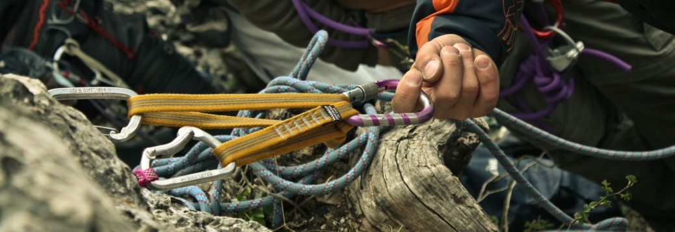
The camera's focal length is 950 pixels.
<question>Tell me the actual length of the carabiner with purple gate at 173,149.</question>
<answer>0.092 m</answer>
<question>How far are the purple carabiner at 387,118 and the orange webbing sling at 259,140 from each other?</question>
<answer>0.122 m</answer>
<question>Does the carabiner with purple gate at 173,149 have a width larger than 0.1 m? Reply YES or NO.</question>
<answer>NO</answer>
<question>Let me know the depth of the purple carabiner at 387,118.</question>
<answer>0.894 m</answer>
<question>How far away from the viewer does the orange webbing sling at 259,140 sit?</question>
<answer>0.878 m</answer>
<question>Range to the carabiner with purple gate at 173,149?</question>
<answer>0.861 m</answer>
